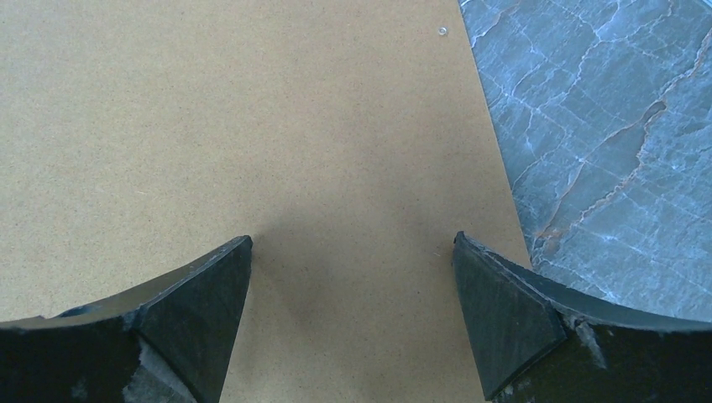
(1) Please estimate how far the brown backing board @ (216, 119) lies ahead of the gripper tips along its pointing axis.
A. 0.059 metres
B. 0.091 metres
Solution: A
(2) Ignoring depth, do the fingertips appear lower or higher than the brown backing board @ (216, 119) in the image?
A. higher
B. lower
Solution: B
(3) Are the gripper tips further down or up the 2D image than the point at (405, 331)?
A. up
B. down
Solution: A
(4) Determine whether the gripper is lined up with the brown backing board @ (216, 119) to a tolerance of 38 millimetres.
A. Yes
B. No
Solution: B
